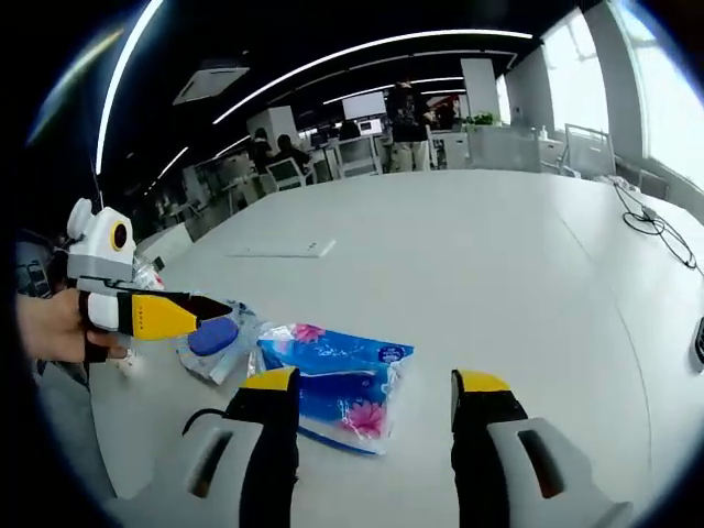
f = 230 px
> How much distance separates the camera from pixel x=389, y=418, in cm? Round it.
approx. 15 centimeters
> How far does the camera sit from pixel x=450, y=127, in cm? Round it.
approx. 406 centimeters
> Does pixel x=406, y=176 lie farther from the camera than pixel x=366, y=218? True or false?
true
